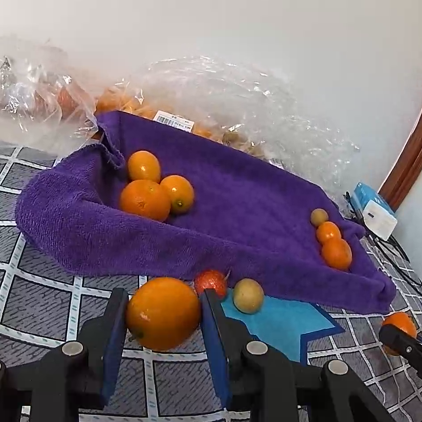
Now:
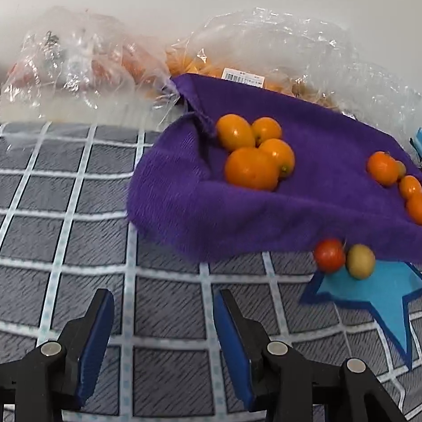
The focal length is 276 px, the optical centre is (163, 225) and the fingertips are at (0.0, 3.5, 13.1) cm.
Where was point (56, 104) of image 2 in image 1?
out of view
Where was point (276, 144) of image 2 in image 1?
[177, 180]
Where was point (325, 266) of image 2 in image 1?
[205, 295]
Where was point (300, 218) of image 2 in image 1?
[178, 245]
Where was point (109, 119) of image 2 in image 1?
[34, 143]
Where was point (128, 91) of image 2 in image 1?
[56, 120]
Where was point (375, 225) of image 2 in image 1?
[269, 261]
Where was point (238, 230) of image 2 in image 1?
[114, 249]
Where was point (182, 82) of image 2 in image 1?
[108, 118]
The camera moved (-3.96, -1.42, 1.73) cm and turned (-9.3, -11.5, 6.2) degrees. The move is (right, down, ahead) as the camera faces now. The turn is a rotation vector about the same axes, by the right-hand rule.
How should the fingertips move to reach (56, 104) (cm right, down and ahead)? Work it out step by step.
Match in image 1: out of view, so can't triangulate
Depth ~ 23.1 cm
Right of the camera ~ -10.3 cm
Down from the camera ~ -11.7 cm
Offset = (right, down, depth) - fingertips = (-10.3, -11.7, 23.1) - (0.0, 3.5, 13.1) = (-10.3, -15.2, 10.0) cm
Between the fingers? no
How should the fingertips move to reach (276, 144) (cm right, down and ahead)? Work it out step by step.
Match in image 1: (177, 180)
Lens distortion: too large to triangulate
Depth ~ 20.2 cm
Right of the camera ~ 9.1 cm
Down from the camera ~ -6.6 cm
Offset = (right, down, depth) - fingertips = (9.1, -6.6, 20.2) - (0.0, 3.5, 13.1) = (9.1, -10.1, 7.1) cm
Between the fingers? no
